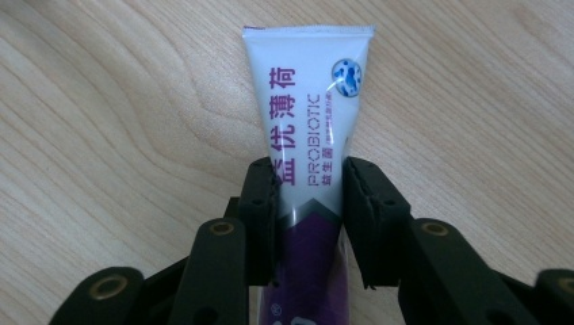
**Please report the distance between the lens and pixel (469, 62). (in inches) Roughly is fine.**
5 in

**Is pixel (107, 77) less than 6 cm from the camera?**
no

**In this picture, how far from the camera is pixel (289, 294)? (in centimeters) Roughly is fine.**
8 cm

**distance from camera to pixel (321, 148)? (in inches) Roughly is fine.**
3 in

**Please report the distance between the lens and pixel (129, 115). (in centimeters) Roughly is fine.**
11 cm

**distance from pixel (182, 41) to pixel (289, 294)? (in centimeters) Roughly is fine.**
10 cm

